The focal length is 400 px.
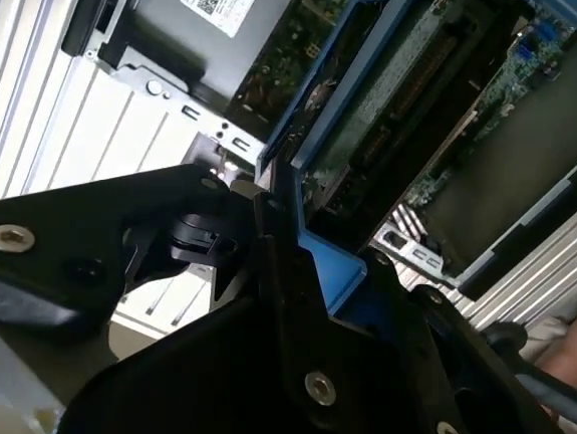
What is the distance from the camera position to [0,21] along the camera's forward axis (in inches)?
14.94

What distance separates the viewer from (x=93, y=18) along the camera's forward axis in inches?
9.16

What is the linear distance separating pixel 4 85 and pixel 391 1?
430 mm

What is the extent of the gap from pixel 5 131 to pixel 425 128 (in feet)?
1.546

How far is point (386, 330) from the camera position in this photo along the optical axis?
93 mm

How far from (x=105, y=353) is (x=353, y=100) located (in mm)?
111

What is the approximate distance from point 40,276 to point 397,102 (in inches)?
4.17

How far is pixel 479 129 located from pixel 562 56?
0.330 ft

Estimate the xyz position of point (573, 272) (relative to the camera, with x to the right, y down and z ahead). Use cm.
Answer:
(40.0, 7.8, 54.7)

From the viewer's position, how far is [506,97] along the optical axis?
40.9cm

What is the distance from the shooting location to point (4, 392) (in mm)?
62

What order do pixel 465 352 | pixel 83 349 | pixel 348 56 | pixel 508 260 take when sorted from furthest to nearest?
pixel 508 260 > pixel 348 56 > pixel 465 352 > pixel 83 349

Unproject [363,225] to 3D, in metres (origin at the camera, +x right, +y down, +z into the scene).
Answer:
(0.026, 0.003, 0.135)

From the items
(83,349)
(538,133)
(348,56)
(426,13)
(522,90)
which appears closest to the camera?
(83,349)

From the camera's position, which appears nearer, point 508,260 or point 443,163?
point 508,260

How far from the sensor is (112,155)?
445 mm

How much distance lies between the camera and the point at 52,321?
6.2cm

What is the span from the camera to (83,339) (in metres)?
0.066

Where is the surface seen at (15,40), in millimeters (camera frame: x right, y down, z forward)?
(-269, -174, 388)

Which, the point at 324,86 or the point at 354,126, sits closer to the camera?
the point at 354,126

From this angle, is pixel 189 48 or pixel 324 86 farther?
pixel 189 48

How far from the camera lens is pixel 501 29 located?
0.112 metres

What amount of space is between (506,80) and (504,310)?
13.48 inches
